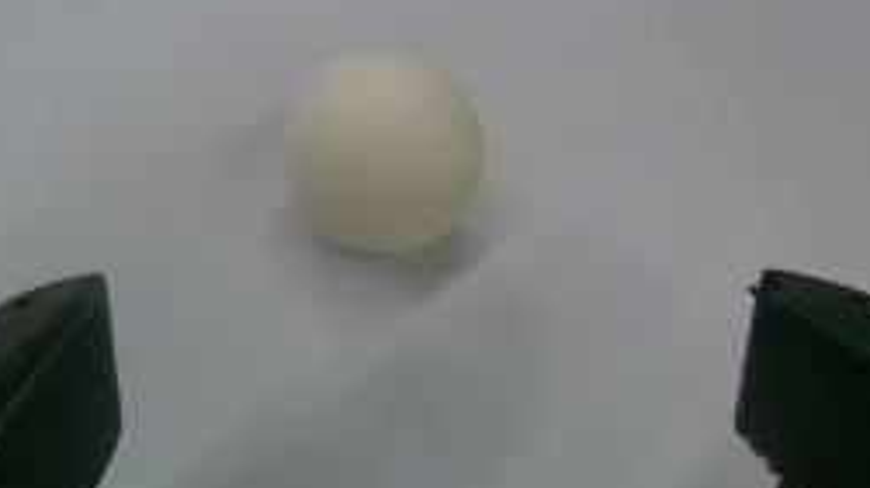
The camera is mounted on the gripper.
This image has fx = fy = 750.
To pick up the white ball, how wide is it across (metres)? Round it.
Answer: 0.04 metres
